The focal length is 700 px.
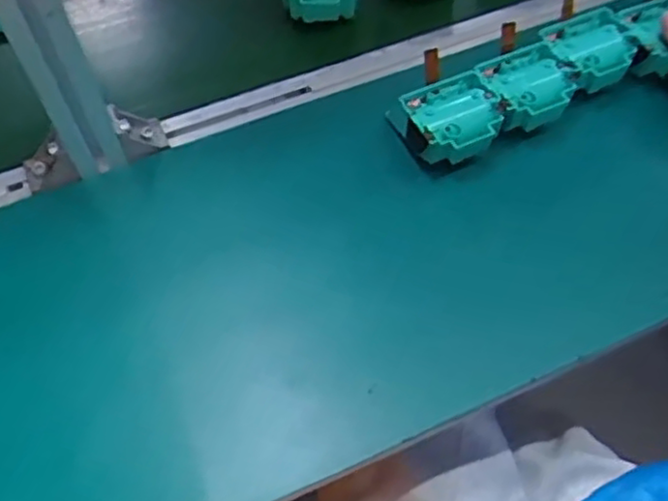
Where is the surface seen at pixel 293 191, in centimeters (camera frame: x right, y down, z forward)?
(-3.3, -4.9, 57.7)

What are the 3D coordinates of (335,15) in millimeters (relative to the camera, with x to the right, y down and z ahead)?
(1, -225, 673)

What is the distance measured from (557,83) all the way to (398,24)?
0.634 feet

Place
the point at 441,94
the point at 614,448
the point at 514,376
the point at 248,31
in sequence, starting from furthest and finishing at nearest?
the point at 248,31 → the point at 614,448 → the point at 441,94 → the point at 514,376

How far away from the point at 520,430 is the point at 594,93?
30.5 cm

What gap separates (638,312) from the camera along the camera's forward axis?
509mm

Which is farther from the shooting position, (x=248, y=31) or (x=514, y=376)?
(x=248, y=31)

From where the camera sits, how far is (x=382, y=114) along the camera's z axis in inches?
23.95

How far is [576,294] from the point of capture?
524 mm

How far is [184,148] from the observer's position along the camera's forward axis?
60.0 cm

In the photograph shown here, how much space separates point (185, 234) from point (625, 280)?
1.110ft

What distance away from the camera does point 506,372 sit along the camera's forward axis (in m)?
0.496

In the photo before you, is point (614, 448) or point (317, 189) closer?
point (317, 189)

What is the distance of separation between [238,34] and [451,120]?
0.275 m

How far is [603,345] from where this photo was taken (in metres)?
0.497

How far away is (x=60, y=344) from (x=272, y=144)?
0.769 ft

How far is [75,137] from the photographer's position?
1.771 ft

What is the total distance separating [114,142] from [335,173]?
181 millimetres

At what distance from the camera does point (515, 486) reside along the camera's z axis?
60.3 centimetres

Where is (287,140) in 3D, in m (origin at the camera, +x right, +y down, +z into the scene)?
(-0.040, -0.095, 0.604)

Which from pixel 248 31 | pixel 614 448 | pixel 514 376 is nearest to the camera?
pixel 514 376

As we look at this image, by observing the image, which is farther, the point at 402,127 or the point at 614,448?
the point at 614,448

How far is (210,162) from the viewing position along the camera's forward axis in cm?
58.7
